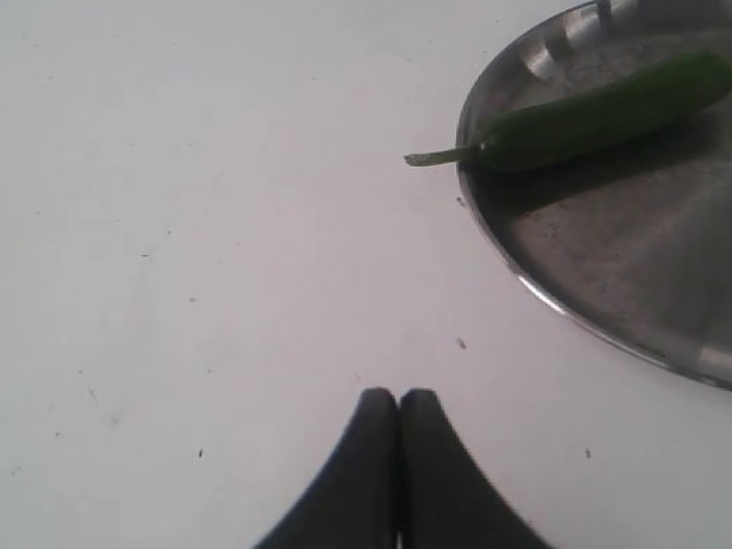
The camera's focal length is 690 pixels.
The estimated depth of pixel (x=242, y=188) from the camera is 0.319 m.
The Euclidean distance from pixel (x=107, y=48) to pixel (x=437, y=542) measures 0.421 m.
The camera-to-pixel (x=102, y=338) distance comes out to 0.269 m.
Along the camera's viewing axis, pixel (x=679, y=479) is 0.205 m out.
